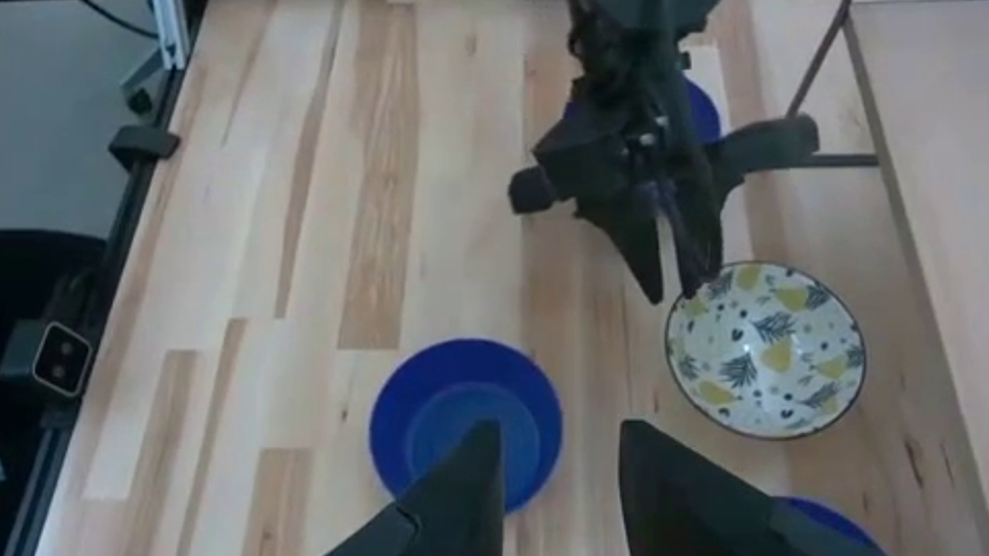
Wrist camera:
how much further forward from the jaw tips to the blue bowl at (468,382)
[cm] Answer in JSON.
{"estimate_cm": 31.5}
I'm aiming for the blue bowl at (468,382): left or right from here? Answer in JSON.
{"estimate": "left"}
